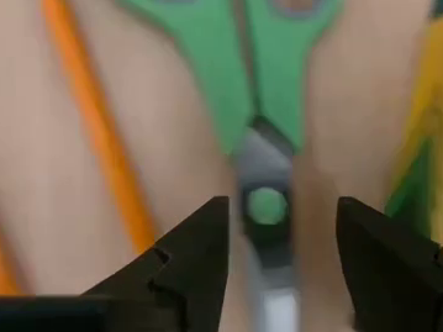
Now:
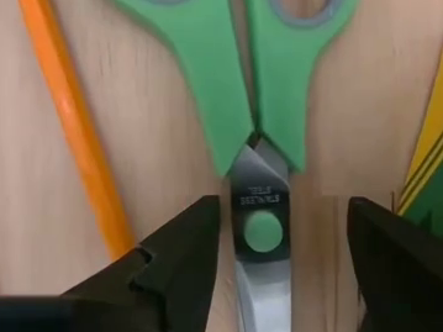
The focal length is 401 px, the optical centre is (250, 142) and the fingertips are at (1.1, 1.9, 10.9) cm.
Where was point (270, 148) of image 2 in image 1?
[272, 131]
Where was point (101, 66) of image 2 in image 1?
[119, 65]
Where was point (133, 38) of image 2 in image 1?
[146, 37]
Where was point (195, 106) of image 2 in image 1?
[203, 98]
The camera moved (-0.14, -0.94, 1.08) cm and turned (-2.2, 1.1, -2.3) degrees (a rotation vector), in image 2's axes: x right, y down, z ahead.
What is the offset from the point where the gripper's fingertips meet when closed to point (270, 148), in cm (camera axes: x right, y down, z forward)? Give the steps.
In image 1: (272, 131)
Lens distortion: small
Corrected for the turn = (272, 131) rotated by (2.2, -1.1, 2.3) degrees = (265, 116)
Disparity in y = 116 − 148 = -32 px
Pixels from centre = 116 − 142 = -26 px
Depth = (focal length × move down − pixels from centre × move ahead) / disparity = (401 × (-0.94) − (-26) × 1.08) / (-32) = (-376.94 − (-28.08)) / (-32) = -348.86 / (-32) = 10.9 cm
Right of the camera = (x − centre x) × depth / focal length = (270 − 250) × 10.9 / 401 = 0.5 cm
Down from the camera = (y − centre y) × depth / focal length = (148 − 142) × 10.9 / 401 = 0.2 cm
From the fingertips = (right, down, depth) − fingertips = (0.5, 0.2, 10.9) − (1.1, 1.9, 10.9) = (-0.6, -1.7, 0.0) cm
Would closing now pinch that exact spot? maybe
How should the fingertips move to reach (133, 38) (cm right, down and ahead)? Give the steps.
In image 1: (146, 37)
Lens distortion: small
Corrected for the turn = (146, 37) rotated by (2.2, -1.1, 2.3) degrees = (141, 15)
Disparity in y = 15 − 38 = -23 px
Pixels from centre = 15 − 142 = -127 px
Depth = (focal length × move down − pixels from centre × move ahead) / disparity = (401 × (-0.94) − (-127) × 1.08) / (-23) = (-376.94 − (-137.16)) / (-23) = -239.78 / (-23) = 10.4 cm
Right of the camera = (x − centre x) × depth / focal length = (133 − 250) × 10.4 / 401 = -3.0 cm
Down from the camera = (y − centre y) × depth / focal length = (38 − 142) × 10.4 / 401 = -2.7 cm
From the fingertips = (right, down, depth) − fingertips = (-3.0, -2.7, 10.4) − (1.1, 1.9, 10.9) = (-4.1, -4.6, -0.5) cm
Would closing now pinch that exact spot? no
